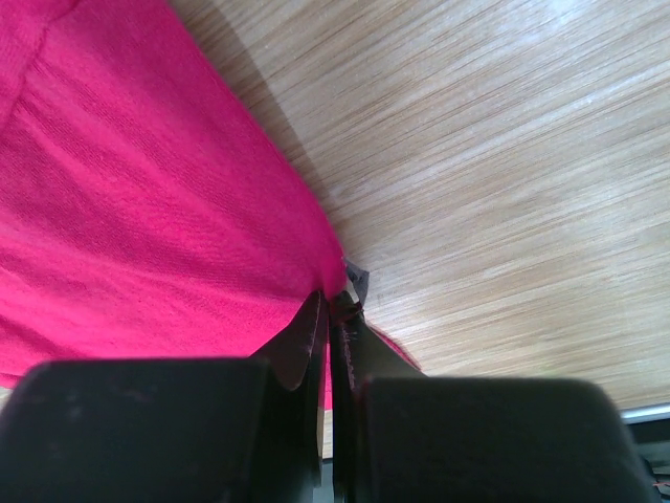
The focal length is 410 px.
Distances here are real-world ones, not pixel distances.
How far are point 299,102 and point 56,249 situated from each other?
99 mm

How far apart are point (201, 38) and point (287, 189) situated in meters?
0.042

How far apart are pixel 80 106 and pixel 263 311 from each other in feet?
0.278

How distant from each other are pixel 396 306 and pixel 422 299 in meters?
0.010

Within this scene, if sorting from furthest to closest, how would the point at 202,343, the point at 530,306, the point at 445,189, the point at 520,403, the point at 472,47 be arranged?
1. the point at 202,343
2. the point at 530,306
3. the point at 445,189
4. the point at 472,47
5. the point at 520,403

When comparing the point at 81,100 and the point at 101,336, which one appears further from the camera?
the point at 101,336

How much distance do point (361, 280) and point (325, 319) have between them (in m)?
0.030

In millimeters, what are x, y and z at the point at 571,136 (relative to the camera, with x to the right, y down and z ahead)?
(59, -29, 101)

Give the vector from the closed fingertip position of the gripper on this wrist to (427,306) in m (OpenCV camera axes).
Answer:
(0.036, 0.002, 0.001)

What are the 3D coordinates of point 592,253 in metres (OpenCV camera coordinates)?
(0.080, 0.001, 0.127)

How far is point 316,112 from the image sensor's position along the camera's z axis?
102 mm

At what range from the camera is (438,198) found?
0.117 meters

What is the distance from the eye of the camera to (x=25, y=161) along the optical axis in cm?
11.6

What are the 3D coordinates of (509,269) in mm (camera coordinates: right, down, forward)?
(57, 6, 134)

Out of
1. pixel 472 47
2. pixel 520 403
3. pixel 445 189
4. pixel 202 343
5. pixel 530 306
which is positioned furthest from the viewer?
pixel 202 343

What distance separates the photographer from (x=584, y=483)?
0.029 meters

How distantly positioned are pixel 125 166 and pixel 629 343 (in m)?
0.188

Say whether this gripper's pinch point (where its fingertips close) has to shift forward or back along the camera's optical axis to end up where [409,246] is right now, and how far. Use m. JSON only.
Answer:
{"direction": "back", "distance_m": 0.019}

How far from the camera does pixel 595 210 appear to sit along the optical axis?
0.379ft

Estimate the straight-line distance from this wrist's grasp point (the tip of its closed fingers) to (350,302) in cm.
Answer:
2.0

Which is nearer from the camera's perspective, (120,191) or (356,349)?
(356,349)

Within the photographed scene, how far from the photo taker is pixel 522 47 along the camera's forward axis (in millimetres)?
88

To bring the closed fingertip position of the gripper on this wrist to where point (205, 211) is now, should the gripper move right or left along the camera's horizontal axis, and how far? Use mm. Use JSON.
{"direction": "left", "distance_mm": 36}

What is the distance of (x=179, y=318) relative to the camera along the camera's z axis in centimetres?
15.9

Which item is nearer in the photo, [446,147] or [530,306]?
[446,147]

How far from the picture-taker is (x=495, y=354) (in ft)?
0.552

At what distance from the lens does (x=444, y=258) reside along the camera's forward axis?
0.133m
